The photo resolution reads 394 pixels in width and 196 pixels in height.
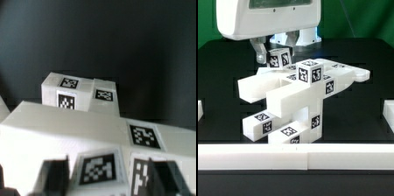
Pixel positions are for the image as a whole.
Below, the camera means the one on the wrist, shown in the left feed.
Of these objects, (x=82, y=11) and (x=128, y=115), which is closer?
(x=82, y=11)

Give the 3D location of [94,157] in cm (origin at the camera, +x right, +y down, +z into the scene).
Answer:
(-0.3, 2.1, 8.2)

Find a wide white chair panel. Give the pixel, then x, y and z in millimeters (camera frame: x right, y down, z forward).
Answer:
(52,131), at (-34, 14, 100)

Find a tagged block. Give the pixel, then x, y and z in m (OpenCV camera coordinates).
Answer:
[79, 92], at (-0.024, -0.003, 0.162)

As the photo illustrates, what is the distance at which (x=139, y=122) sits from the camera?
121mm

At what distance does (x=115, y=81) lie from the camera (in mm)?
191

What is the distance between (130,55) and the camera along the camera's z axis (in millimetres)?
184

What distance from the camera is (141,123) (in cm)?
12.1

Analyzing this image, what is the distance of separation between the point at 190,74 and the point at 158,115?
5.1 cm

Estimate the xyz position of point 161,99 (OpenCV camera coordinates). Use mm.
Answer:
(86, 2, 193)

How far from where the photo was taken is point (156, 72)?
187 millimetres

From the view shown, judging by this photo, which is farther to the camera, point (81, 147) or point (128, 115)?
point (128, 115)

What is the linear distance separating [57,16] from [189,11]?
16.7 cm

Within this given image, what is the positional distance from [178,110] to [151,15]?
0.09 metres

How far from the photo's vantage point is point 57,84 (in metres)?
0.17

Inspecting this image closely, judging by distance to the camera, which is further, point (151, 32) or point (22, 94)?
point (22, 94)

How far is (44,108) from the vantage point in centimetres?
12.0

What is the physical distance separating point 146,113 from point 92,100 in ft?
0.30

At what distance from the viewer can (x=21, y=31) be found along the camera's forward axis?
0.606ft
